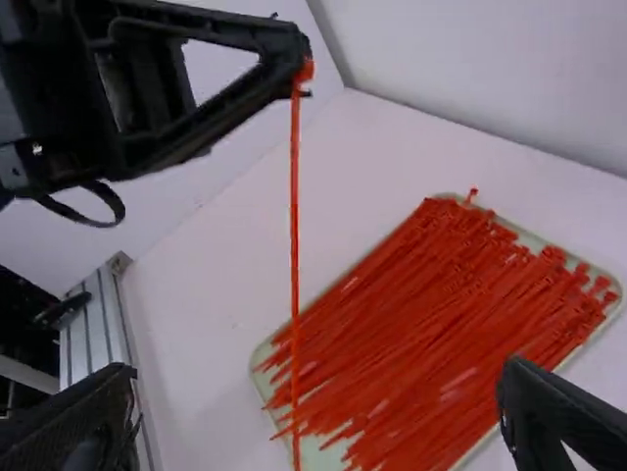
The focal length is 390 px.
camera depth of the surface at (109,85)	14.0 cm.
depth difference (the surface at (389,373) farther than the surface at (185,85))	25.7 cm.
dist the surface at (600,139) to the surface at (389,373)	38.5 cm.
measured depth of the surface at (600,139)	47.0 cm.
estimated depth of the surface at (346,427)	41.4 cm.
